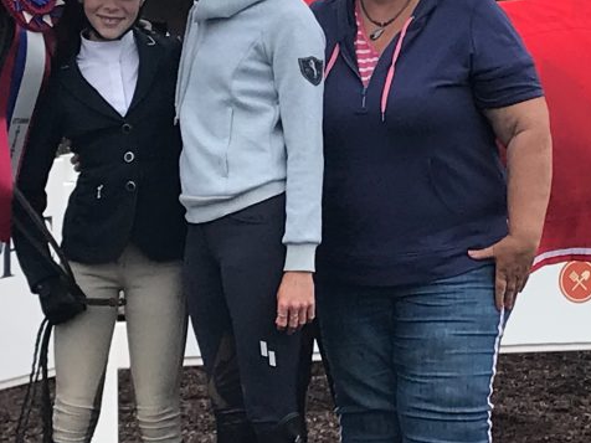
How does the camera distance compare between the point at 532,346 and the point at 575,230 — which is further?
the point at 532,346

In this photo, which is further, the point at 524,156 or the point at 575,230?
the point at 575,230

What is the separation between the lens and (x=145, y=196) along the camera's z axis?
11.2 feet

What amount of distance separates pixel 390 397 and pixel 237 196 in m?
0.71

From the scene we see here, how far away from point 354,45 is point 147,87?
51cm

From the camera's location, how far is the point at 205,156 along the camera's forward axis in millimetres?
3252

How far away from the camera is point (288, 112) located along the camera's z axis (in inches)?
126

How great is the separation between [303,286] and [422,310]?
0.35 meters

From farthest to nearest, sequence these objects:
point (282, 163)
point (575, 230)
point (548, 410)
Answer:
point (548, 410) > point (575, 230) > point (282, 163)

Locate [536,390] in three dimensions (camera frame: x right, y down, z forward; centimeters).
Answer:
(111, 78, 658)

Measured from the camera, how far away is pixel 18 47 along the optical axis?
344 centimetres

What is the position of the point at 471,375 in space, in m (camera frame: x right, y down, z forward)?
(0.42, 0.37, 3.40)

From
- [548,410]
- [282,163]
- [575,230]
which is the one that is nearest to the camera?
[282,163]

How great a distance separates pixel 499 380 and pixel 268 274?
3732 millimetres

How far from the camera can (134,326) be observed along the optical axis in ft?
11.6

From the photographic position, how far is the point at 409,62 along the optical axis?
3295 mm

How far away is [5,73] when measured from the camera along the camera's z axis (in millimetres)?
3430

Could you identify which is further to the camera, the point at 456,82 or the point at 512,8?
the point at 512,8

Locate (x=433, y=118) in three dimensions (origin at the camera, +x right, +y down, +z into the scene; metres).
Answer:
(0.32, -0.24, 3.26)

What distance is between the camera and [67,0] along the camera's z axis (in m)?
3.54

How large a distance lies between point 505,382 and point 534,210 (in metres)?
3.54

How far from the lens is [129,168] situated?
3.41 m

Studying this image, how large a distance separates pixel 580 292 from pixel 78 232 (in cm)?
371
